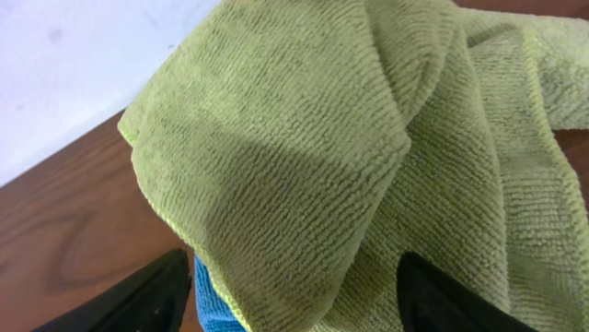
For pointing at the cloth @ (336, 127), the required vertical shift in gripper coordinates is up.
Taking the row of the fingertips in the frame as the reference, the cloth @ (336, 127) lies above it.
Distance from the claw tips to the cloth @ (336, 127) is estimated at 5 cm.
